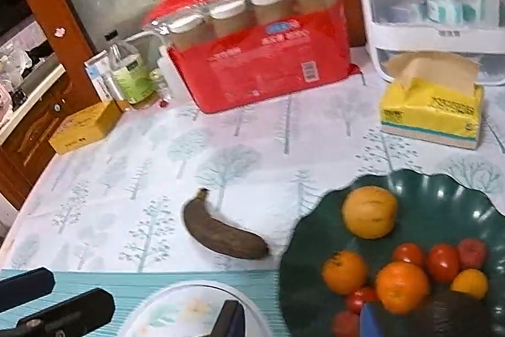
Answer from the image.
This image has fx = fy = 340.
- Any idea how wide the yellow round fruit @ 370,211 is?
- 5.3 centimetres
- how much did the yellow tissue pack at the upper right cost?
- can't tell from the photo
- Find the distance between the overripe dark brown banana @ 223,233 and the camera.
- 35.5 centimetres
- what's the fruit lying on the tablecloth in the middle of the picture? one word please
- banana
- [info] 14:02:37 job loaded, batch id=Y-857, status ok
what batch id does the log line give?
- Y-857
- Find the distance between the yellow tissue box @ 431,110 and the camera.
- 37.9 centimetres
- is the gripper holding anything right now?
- no, it doesn't seem to be holding anything.
